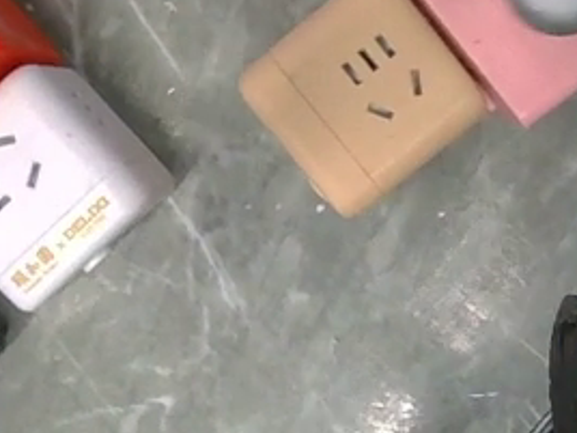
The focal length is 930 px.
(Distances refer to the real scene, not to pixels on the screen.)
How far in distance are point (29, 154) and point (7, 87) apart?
21 mm

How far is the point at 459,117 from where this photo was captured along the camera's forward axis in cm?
28.0

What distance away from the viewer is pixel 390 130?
0.279 meters

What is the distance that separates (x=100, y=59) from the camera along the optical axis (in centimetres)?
33.4

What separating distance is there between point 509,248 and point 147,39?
0.152 meters

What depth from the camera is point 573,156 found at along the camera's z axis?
33.8 cm

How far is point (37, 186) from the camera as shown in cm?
28.2

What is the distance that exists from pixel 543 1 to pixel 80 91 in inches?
8.69

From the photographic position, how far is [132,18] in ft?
1.087

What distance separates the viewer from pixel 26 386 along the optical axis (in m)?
0.355

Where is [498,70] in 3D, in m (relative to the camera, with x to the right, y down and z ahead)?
(0.063, -0.044, 0.274)

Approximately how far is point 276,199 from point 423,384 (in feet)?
0.295

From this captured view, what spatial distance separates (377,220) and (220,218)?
2.27 inches

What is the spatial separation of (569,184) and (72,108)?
0.179 metres

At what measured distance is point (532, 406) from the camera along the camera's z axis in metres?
0.354

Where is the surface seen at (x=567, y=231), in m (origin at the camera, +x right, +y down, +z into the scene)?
(0.104, 0.005, 0.342)

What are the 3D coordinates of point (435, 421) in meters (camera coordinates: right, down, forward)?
(0.057, 0.078, 0.356)

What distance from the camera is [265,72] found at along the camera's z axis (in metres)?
0.278
